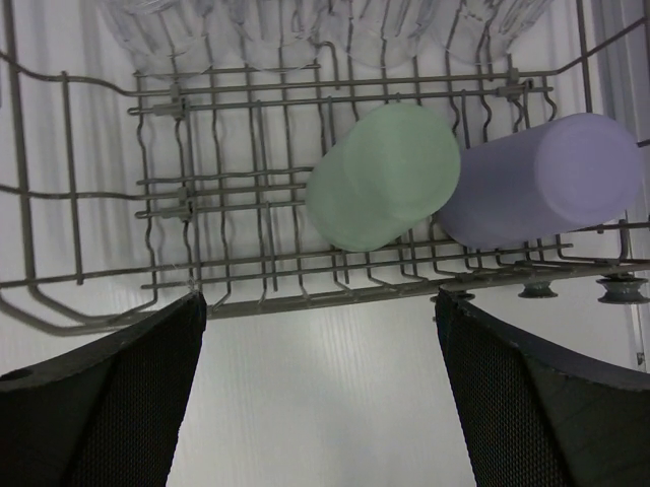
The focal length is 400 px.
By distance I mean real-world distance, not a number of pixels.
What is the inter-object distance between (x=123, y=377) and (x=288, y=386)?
258 mm

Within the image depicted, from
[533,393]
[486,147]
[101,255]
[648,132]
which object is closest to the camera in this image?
[533,393]

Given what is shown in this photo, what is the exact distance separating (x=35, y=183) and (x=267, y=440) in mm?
281

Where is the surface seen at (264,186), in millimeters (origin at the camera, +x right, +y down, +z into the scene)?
(-48, -48, 325)

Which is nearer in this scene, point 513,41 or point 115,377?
point 115,377

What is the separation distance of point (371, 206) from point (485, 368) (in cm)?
10.8

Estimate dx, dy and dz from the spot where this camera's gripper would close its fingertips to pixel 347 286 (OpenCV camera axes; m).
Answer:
(0.023, 0.015, 0.187)

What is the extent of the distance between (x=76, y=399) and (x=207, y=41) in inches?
12.69

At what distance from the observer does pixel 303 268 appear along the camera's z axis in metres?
0.330

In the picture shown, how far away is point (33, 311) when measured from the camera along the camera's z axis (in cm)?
31.2

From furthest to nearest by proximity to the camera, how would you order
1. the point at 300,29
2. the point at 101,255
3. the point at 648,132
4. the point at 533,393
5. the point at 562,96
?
the point at 648,132
the point at 562,96
the point at 101,255
the point at 300,29
the point at 533,393

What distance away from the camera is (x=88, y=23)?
0.318 meters

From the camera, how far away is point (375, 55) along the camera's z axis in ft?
1.087

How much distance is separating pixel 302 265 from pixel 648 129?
1.188 ft

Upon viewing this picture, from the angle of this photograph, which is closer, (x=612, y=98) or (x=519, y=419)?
(x=519, y=419)

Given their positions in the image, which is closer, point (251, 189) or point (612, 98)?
point (251, 189)

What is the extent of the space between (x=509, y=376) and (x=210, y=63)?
32.3 centimetres

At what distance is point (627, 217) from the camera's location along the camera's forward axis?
363 millimetres

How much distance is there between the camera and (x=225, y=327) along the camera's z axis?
326mm

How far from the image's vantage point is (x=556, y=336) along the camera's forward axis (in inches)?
14.01

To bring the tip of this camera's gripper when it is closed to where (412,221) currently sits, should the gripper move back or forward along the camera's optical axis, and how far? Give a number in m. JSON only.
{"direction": "forward", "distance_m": 0.052}

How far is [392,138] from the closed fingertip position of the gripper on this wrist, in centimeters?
9.4

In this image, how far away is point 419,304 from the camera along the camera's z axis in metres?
0.342

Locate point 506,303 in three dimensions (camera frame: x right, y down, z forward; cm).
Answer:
(16.3, 5.3, 35.1)

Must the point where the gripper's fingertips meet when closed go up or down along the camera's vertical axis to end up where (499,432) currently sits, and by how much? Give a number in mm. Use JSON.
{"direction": "down", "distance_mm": 25}

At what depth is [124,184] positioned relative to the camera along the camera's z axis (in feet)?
1.047

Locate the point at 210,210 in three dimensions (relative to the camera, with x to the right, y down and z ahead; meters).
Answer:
(-0.090, -0.027, 0.316)
